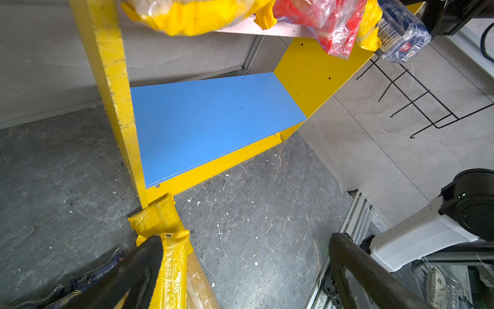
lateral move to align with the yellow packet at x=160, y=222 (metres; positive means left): 0.179
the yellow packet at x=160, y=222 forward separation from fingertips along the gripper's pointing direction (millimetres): 199
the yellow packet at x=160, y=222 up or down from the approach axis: down
